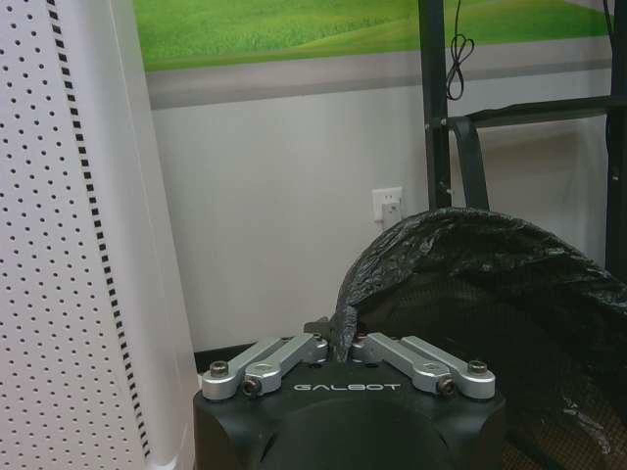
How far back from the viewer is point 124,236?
47.0 cm

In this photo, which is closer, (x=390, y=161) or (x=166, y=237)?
(x=166, y=237)

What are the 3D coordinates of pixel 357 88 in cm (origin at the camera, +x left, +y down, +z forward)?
(-10.9, -38.9, 97.5)

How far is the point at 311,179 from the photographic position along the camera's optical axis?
3.285ft

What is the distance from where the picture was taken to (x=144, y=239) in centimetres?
53.0

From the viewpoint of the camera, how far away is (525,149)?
42.10 inches

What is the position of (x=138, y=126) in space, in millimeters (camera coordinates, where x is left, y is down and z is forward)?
(267, -175, 585)

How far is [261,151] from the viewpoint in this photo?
0.97 meters

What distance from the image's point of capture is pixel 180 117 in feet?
3.05

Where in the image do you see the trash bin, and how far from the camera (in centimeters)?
[491, 294], 28.5 centimeters

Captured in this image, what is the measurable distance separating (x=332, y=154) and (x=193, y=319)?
569mm

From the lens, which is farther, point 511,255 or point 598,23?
point 598,23

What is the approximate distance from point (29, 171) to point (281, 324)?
74.7 centimetres

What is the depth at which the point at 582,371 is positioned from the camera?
274 mm

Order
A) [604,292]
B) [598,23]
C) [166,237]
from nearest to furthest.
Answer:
1. [604,292]
2. [166,237]
3. [598,23]

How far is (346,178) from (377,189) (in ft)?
0.30

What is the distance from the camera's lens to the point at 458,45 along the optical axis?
3.245ft

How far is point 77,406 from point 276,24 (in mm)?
877
